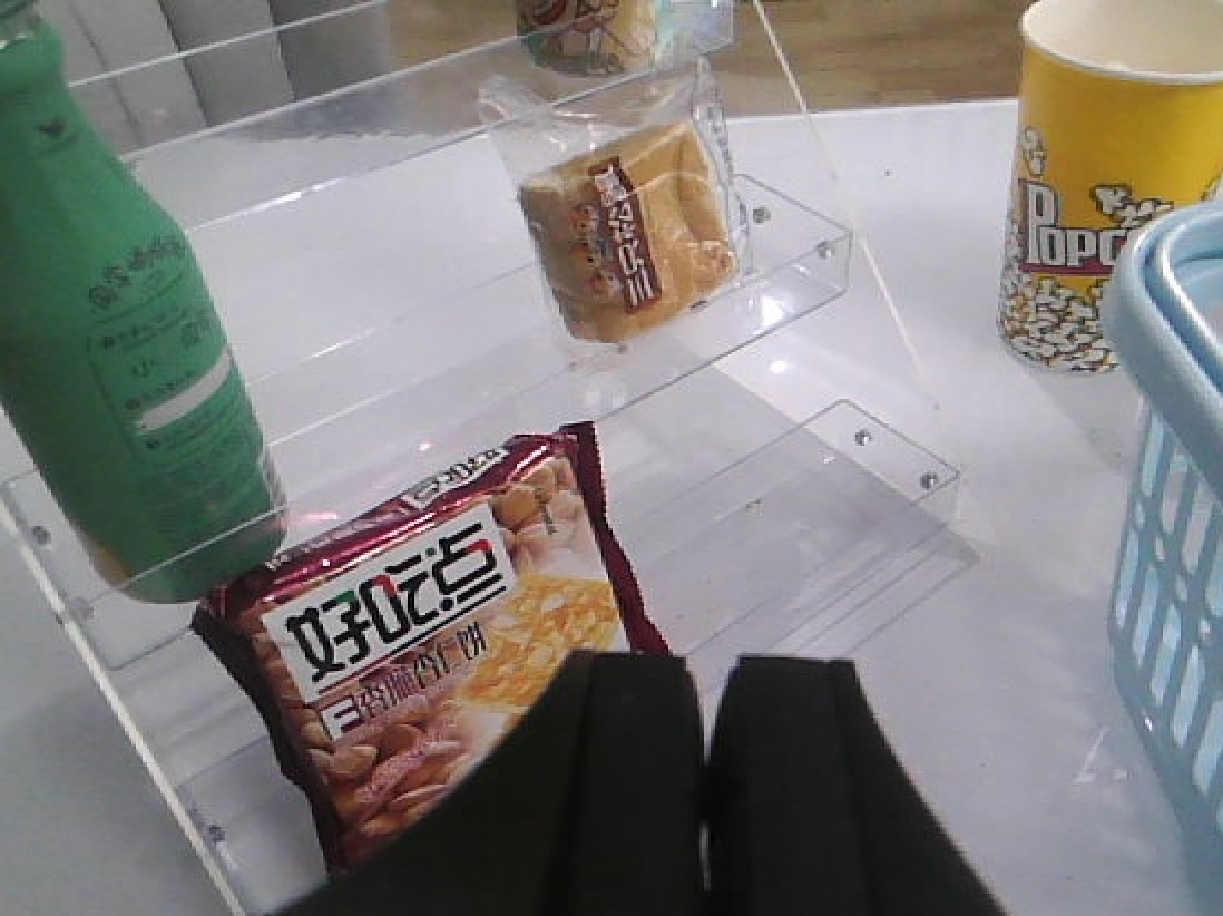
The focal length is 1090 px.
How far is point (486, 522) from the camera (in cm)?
37.3
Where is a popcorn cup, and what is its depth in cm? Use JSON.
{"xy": [1139, 88], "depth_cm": 49.5}
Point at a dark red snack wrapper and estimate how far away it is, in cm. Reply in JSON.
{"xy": [395, 640], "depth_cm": 36.2}
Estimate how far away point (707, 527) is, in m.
0.539
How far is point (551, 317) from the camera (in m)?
0.470
